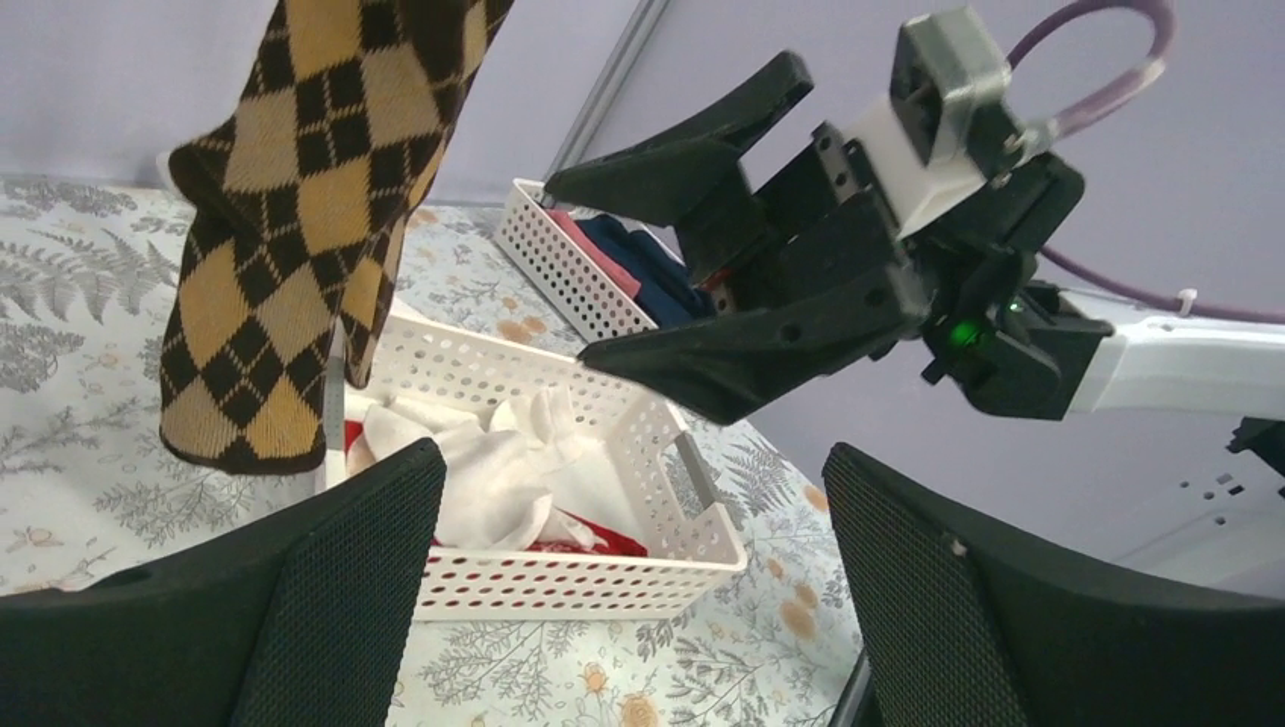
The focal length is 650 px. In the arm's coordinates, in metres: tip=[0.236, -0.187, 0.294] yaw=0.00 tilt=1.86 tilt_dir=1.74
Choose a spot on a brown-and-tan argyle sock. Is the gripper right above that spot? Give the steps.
Brown-and-tan argyle sock: at (305, 180)
Spot straight below the gripper: below the picture
Offset right in the picture: about -0.126 m
Offset up in the picture: about 0.134 m
Picture right, in the arm's axes = (cos(yaw), sin(yaw)) = (cos(0.00), sin(0.00)) = (1.000, 0.000)
Picture up, in the arm's axes = (-sin(yaw), cos(yaw)) = (0.000, 1.000)
Move = offset right * picture right + offset up * picture up = -0.126 * (1.000, 0.000) + 0.134 * (0.000, 1.000) = (-0.126, 0.134) m
Target = tip + move = (0.236, -0.187) + (-0.126, 0.134) = (0.110, -0.053) m
Distance to move = sqrt((-0.126)^2 + 0.134^2) = 0.184 m
Lined up (within 0.02 m)? 0.184 >= 0.02, so no
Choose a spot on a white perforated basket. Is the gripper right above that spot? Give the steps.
White perforated basket: at (443, 364)
Spot straight below the gripper: below the picture
Offset right in the picture: about -0.053 m
Offset up in the picture: about 0.326 m
Picture right, in the arm's axes = (cos(yaw), sin(yaw)) = (cos(0.00), sin(0.00)) = (1.000, 0.000)
Picture up, in the arm's axes = (-sin(yaw), cos(yaw)) = (0.000, 1.000)
Move = offset right * picture right + offset up * picture up = -0.053 * (1.000, 0.000) + 0.326 * (0.000, 1.000) = (-0.053, 0.326) m
Target = tip + move = (0.236, -0.187) + (-0.053, 0.326) = (0.183, 0.139) m
Distance to move = sqrt((-0.053)^2 + 0.326^2) = 0.330 m
Lined up (within 0.02 m)? 0.330 >= 0.02, so no
